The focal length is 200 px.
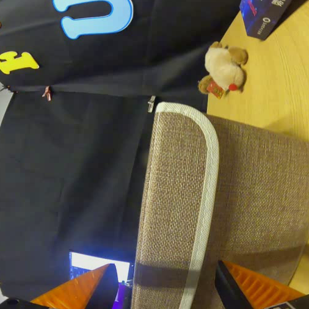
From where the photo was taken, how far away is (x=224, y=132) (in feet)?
0.457

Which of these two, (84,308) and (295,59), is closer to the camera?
(84,308)

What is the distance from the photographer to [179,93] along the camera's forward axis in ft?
3.428

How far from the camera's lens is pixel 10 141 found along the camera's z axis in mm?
1197

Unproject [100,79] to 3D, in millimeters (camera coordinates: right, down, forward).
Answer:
(-327, -534, 1112)

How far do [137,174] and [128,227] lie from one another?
0.327 m

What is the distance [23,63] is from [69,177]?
3.001 ft

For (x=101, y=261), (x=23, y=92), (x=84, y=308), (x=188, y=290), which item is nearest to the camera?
(x=84, y=308)

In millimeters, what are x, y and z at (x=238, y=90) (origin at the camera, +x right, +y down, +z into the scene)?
(188, -177, 416)

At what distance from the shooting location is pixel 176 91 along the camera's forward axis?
1048 millimetres

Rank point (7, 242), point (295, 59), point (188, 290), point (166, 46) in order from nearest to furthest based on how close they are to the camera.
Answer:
point (188, 290) < point (295, 59) < point (166, 46) < point (7, 242)

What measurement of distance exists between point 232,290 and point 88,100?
50.70 inches

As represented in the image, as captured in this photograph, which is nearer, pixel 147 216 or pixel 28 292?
pixel 147 216

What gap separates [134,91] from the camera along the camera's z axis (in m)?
1.110

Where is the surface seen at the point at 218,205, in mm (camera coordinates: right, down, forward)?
(46, 41, 133)

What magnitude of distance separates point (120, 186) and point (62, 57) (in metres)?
0.898

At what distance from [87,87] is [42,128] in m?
0.425

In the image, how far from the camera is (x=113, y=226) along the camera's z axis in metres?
0.993

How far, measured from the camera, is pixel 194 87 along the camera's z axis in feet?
3.253

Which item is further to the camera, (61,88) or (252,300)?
(61,88)

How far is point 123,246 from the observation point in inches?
37.84

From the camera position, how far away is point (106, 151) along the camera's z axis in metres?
1.089

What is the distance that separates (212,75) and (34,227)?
4.264 feet
